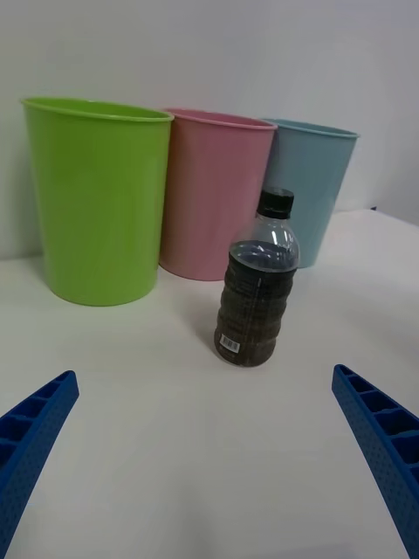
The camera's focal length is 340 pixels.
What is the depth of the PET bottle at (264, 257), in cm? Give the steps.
Actual span ≈ 18.5 cm
Opposite edges: (233, 363), (284, 191)
Span in the image = √((284 - 233)² + (363 - 191)²) = 179 px
Depth = focal length · actual span / span in the image = 340 · 18.5 / 179 = 35.1 cm
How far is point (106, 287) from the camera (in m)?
0.423
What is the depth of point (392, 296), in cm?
55.4
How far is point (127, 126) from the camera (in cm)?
33.4
